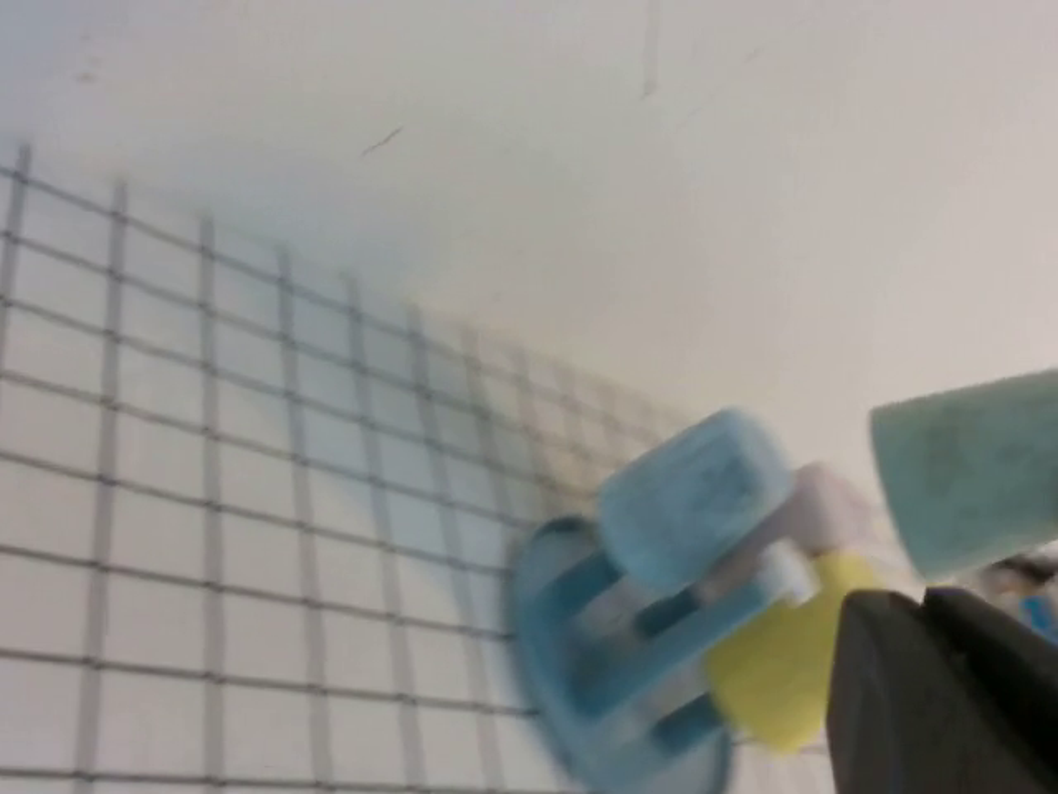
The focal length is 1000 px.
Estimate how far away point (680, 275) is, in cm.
73.2
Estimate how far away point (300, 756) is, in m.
0.407
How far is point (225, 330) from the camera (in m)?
0.546
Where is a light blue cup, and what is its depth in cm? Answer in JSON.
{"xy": [678, 508], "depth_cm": 52.3}
